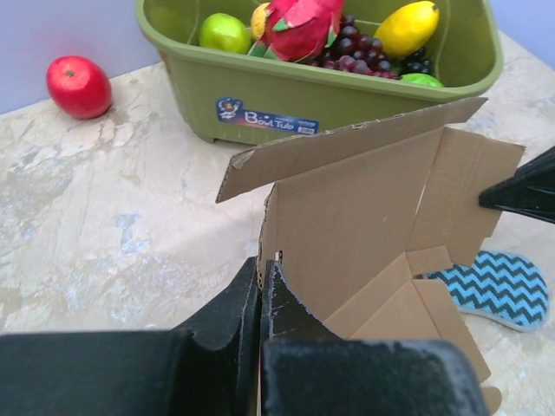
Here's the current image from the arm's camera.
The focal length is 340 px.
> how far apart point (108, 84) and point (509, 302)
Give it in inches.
22.6 inches
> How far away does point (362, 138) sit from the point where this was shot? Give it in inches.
7.1 inches
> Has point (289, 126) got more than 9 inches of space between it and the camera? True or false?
true
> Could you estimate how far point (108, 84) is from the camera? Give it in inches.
18.2 inches
